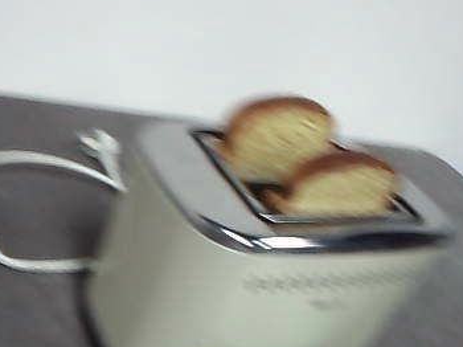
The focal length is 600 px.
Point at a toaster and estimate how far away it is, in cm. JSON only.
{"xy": [281, 297], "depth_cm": 40.5}
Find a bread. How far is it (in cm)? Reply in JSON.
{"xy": [275, 134], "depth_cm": 45.2}
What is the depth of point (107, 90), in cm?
86.6
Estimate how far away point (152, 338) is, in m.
0.422
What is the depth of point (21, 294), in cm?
52.1
